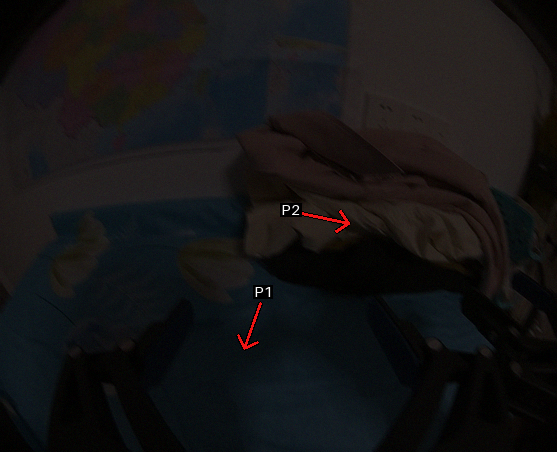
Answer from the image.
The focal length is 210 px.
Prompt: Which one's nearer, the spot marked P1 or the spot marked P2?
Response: the spot marked P1

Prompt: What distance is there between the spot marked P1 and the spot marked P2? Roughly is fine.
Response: about 20 centimeters

